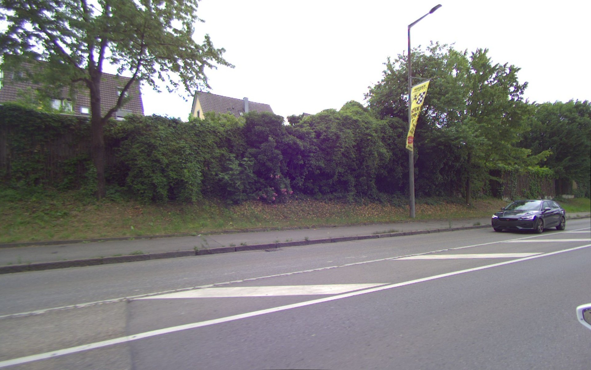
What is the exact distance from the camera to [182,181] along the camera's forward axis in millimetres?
12402

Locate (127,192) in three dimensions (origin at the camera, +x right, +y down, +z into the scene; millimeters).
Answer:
(-6826, 198, 12147)

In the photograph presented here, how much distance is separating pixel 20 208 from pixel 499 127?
27.8m

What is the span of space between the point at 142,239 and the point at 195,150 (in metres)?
4.65

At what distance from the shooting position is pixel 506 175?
28.9m

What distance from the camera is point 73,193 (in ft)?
37.3

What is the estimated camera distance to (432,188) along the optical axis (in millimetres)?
23131

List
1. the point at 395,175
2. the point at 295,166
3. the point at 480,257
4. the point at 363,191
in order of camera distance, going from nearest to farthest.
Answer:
the point at 480,257, the point at 295,166, the point at 363,191, the point at 395,175

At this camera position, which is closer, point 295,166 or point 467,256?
point 467,256

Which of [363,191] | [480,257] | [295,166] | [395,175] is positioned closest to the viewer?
[480,257]

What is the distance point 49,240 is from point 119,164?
500cm

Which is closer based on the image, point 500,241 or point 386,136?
point 500,241

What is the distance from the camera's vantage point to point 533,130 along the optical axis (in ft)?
116

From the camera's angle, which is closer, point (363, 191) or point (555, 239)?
point (555, 239)

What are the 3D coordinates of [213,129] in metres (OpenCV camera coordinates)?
(-3.81, -2.48, 13.69)

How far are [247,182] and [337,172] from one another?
4.86 metres

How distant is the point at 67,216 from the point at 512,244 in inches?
565

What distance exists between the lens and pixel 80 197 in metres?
11.2

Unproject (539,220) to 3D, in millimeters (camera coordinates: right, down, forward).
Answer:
(10578, 1400, 13252)

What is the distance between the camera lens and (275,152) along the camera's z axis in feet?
46.1

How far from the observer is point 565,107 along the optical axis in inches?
1428

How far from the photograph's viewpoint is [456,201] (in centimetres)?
2365

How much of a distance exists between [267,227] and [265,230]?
1.39 feet
